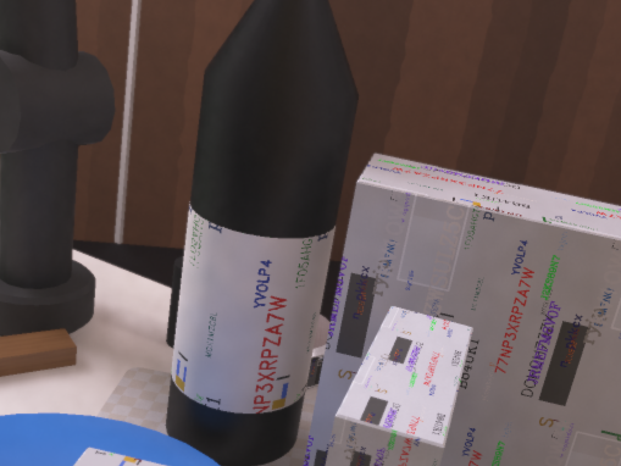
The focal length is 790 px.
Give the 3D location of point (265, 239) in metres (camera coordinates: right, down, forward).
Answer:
(-0.025, 0.004, 0.441)

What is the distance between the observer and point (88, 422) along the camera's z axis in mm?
487

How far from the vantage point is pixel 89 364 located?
1.909 ft

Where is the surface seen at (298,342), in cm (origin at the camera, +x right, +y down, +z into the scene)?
(-0.7, 6.6, 47.9)

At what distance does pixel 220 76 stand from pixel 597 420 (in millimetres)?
268

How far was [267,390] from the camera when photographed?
0.480m

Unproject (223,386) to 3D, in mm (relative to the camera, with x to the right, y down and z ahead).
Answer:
(-51, 91, 475)

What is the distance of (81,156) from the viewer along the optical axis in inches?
109.61

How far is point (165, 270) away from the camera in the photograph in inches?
109.03

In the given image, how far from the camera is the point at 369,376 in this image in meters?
0.292

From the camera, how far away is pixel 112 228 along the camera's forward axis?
289.8 centimetres

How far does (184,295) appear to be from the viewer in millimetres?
479

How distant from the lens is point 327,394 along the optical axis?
0.432m

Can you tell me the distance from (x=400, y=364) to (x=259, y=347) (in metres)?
0.175
